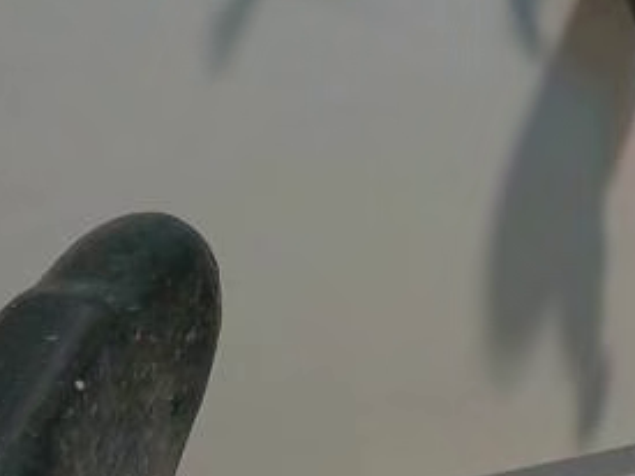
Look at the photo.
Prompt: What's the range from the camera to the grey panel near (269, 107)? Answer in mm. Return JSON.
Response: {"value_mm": 196}

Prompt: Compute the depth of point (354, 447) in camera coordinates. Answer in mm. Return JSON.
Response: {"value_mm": 226}

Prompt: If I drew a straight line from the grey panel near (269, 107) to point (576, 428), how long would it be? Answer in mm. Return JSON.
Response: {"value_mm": 110}

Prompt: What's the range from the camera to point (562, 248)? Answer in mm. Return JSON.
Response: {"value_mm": 213}

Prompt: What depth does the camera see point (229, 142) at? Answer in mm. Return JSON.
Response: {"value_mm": 198}

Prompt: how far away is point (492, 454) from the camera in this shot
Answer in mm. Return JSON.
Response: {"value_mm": 230}

